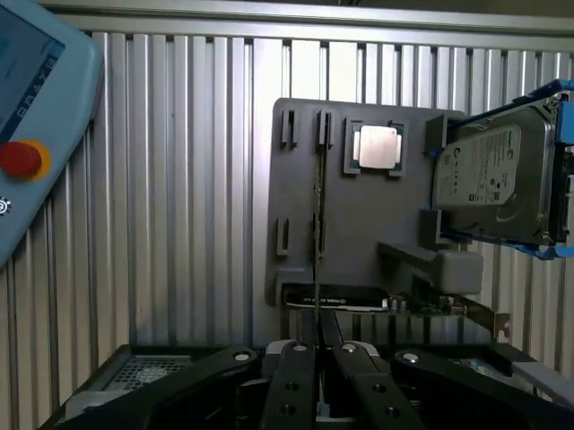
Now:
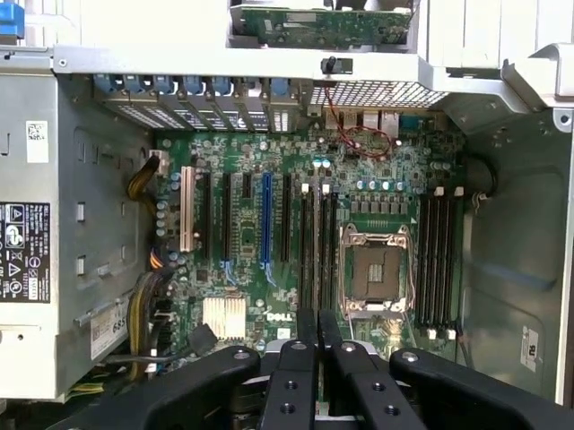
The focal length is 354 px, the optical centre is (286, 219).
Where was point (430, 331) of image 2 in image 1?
out of view
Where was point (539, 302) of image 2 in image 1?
out of view
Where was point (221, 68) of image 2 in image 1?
out of view
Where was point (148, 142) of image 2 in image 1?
hidden
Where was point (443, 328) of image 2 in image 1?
out of view
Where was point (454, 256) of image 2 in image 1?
out of view
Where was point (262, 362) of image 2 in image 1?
on the gripper
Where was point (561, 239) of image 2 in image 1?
out of view
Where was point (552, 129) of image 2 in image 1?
out of view
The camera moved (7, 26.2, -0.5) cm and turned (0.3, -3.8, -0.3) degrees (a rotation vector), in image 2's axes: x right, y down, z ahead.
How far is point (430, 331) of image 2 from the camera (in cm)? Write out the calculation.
Match in image 1: out of view, so can't triangulate
Depth by eye ≈ 36.9 cm
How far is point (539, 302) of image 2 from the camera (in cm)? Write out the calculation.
Match in image 1: out of view, so can't triangulate
Depth by eye ≈ 26.3 cm
